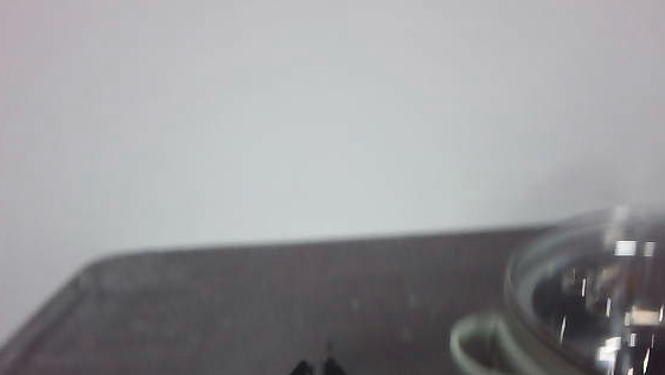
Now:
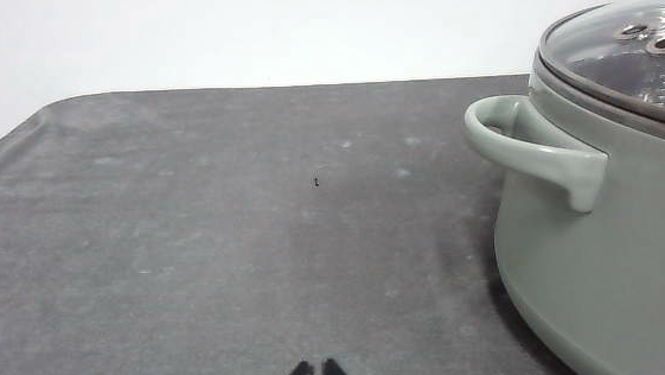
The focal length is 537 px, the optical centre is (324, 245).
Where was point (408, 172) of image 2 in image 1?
[411, 335]
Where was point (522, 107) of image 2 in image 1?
[496, 328]
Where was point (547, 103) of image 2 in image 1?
[514, 330]
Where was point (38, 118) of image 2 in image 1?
[79, 280]
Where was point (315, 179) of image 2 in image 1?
[328, 342]
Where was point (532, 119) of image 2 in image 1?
[505, 340]
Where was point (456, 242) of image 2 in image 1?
out of view
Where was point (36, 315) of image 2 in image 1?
out of view
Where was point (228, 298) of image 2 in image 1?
out of view
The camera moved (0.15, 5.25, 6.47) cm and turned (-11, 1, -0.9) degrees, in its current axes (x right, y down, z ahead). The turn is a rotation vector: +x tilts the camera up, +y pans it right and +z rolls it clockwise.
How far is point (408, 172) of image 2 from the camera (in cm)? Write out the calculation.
Same point in image 1: (411, 335)
Lens distortion: small
Corrected for the turn = (411, 335) rotated by (11, -1, 0.9) degrees = (400, 232)
Disparity in y = 232 - 172 = 60 px
Pixels from centre = 232 - 245 = -13 px
Depth = (focal length * move down - pixels from centre * move ahead) / disparity = (537 * 5.25 - (-13) * 6.47) / 60 = (2819.25 - (-84.11)) / 60 = 2903.36 / 60 = 48.4 cm
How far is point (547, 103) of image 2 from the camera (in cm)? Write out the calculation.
Same point in image 1: (514, 330)
Lens distortion: small
Corrected for the turn = (514, 330) rotated by (11, -1, 0.9) degrees = (501, 229)
Disparity in y = 229 - 103 = 126 px
Pixels from centre = 229 - 245 = -16 px
Depth = (focal length * move down - pixels from centre * move ahead) / disparity = (537 * 5.25 - (-16) * 6.47) / 126 = (2819.25 - (-103.52)) / 126 = 2922.77 / 126 = 23.2 cm
